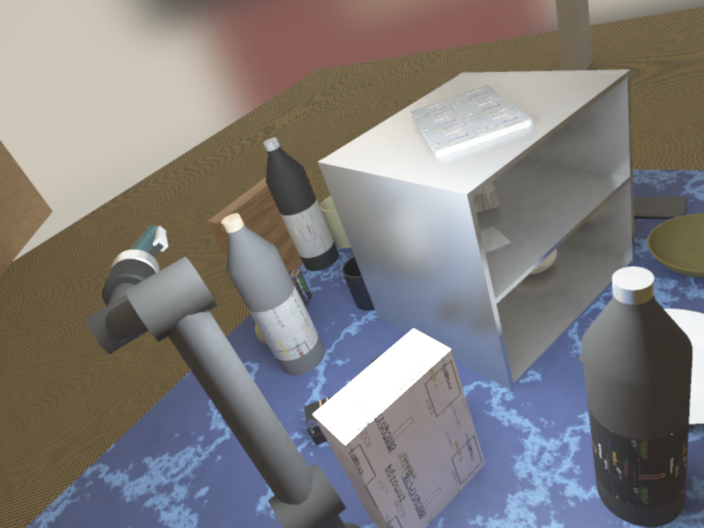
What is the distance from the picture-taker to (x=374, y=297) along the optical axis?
93.8 cm

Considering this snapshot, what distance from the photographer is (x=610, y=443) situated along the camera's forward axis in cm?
49.7

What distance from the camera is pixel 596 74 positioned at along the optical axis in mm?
729

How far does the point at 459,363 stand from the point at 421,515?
26.8 cm

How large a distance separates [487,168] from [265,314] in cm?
43.1

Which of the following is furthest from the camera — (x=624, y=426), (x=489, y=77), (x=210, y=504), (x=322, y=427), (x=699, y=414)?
(x=489, y=77)

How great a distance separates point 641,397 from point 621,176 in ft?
1.54

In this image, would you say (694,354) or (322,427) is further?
(694,354)

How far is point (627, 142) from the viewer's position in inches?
29.80

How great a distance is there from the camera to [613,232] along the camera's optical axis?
869 mm

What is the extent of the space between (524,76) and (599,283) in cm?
36.4

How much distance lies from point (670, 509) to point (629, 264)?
0.45 meters

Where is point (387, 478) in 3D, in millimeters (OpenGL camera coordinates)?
(39, -232, -550)

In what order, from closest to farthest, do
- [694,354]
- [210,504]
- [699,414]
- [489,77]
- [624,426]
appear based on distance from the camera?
1. [624,426]
2. [699,414]
3. [694,354]
4. [210,504]
5. [489,77]

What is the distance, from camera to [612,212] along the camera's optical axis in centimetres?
84.7

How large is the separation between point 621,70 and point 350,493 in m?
0.69

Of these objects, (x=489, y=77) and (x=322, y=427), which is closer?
(x=322, y=427)

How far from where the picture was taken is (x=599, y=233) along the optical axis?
89.3 cm

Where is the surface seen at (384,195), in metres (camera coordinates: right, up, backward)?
(0.045, 0.095, -0.707)

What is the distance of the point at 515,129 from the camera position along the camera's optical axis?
0.66 metres

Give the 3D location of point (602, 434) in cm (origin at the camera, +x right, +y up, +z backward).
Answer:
(24.6, -16.7, -50.1)

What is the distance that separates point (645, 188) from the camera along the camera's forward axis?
1037 mm
